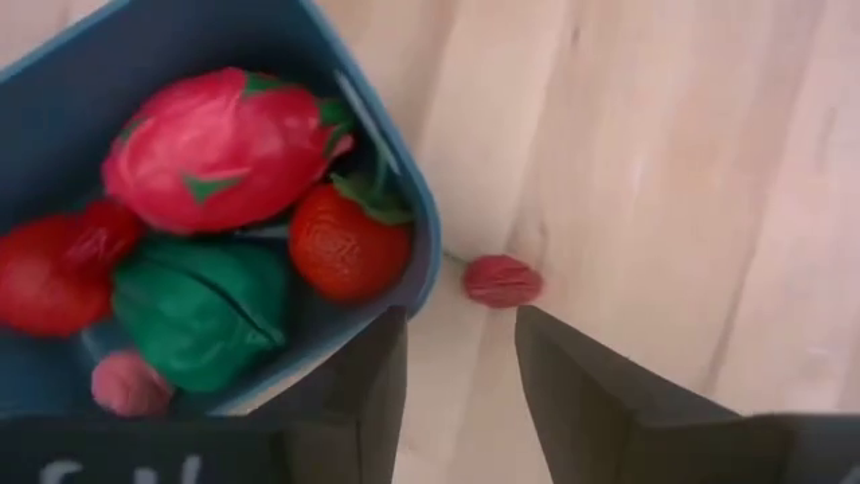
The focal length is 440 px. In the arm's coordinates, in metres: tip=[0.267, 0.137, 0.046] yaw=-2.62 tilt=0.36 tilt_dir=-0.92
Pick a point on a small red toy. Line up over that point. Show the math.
Small red toy: at (501, 281)
Where the gripper would land: (462, 291)
Offset right in the picture ≈ 0.014 m
Offset up in the picture ≈ 0.005 m
Picture right, in the arm's axes = (cos(yaw), sin(yaw)) = (cos(-2.62), sin(-2.62)) = (-0.867, -0.498)
Picture up, in the arm's axes = (-sin(yaw), cos(yaw)) = (0.498, -0.867)
Move = offset right · picture right + offset up · picture up = 0.014 · (-0.867, -0.498) + 0.005 · (0.498, -0.867) = (-0.010, -0.011) m
Target = tip + move = (0.267, 0.137) + (-0.010, -0.011) = (0.257, 0.126) m
Distance to move = √((-0.010)² + (-0.011)²) = 0.015 m
Already lined up (within 0.02 m)? 0.015 < 0.02, so yes
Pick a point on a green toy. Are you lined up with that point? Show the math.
Green toy: at (202, 309)
Where the gripper would land: (462, 291)
Offset right in the picture ≈ -0.082 m
Offset up in the picture ≈ -0.002 m
Picture right, in the arm's axes = (cos(yaw), sin(yaw)) = (cos(-2.62), sin(-2.62)) = (-0.867, -0.498)
Picture up, in the arm's axes = (-sin(yaw), cos(yaw)) = (0.498, -0.867)
Move = offset right · picture right + offset up · picture up = -0.082 · (-0.867, -0.498) + (-0.002) · (0.498, -0.867) = (0.070, 0.043) m
Target = tip + move = (0.267, 0.137) + (0.070, 0.043) = (0.337, 0.180) m
Distance to move = √(0.070² + 0.043²) = 0.082 m
Lined up (within 0.02 m)? 0.082 ≥ 0.02, so no
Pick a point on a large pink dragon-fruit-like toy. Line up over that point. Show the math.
Large pink dragon-fruit-like toy: at (221, 135)
Where the gripper would land: (462, 291)
Offset right in the picture ≈ -0.070 m
Offset up in the picture ≈ 0.049 m
Picture right, in the arm's axes = (cos(yaw), sin(yaw)) = (cos(-2.62), sin(-2.62)) = (-0.867, -0.498)
Picture up, in the arm's axes = (-sin(yaw), cos(yaw)) = (0.498, -0.867)
Move = offset right · picture right + offset up · picture up = -0.070 · (-0.867, -0.498) + 0.049 · (0.498, -0.867) = (0.085, -0.008) m
Target = tip + move = (0.267, 0.137) + (0.085, -0.008) = (0.352, 0.129) m
Distance to move = √(0.085² + (-0.008)²) = 0.085 m
Already lined up (within 0.02 m)? 0.085 ≥ 0.02, so no
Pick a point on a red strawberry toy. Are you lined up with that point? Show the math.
Red strawberry toy: at (348, 242)
Where the gripper would land: (462, 291)
Offset right in the picture ≈ -0.037 m
Offset up in the picture ≈ 0.019 m
Picture right, in the arm's axes = (cos(yaw), sin(yaw)) = (cos(-2.62), sin(-2.62)) = (-0.867, -0.498)
Picture up, in the arm's axes = (-sin(yaw), cos(yaw)) = (0.498, -0.867)
Move = offset right · picture right + offset up · picture up = -0.037 · (-0.867, -0.498) + 0.019 · (0.498, -0.867) = (0.042, 0.002) m
Target = tip + move = (0.267, 0.137) + (0.042, 0.002) = (0.309, 0.139) m
Distance to move = √(0.042² + 0.002²) = 0.042 m
Lined up (within 0.02 m)? 0.042 ≥ 0.02, so no
